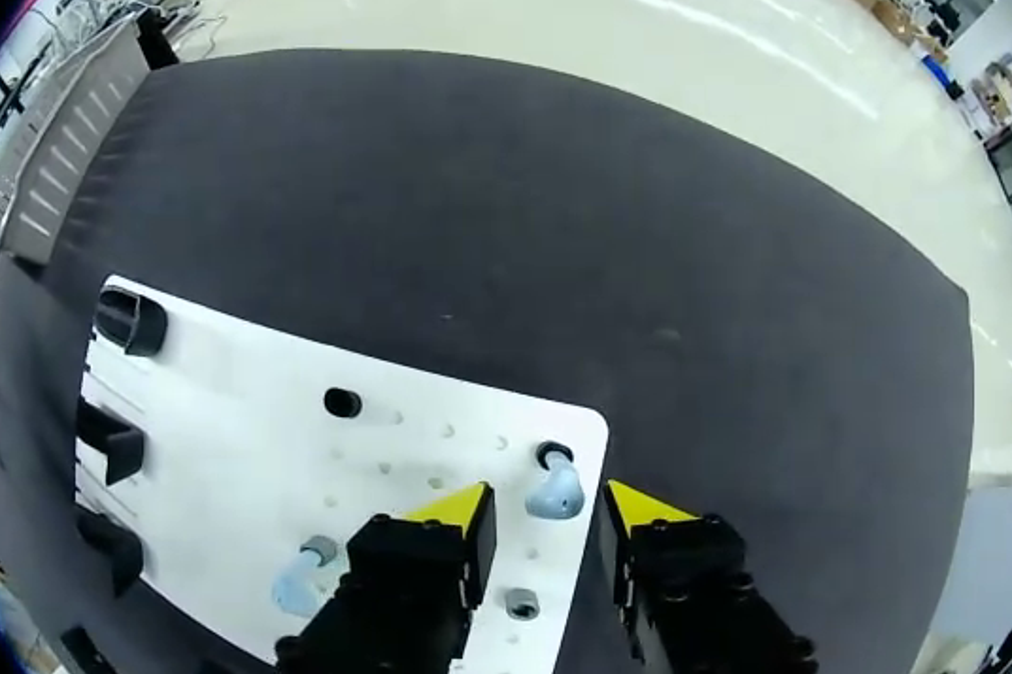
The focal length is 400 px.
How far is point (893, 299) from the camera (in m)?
0.213
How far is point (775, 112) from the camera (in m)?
0.230
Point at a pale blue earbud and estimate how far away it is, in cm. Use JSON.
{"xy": [556, 499], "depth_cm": 11.1}
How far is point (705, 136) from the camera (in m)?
0.203
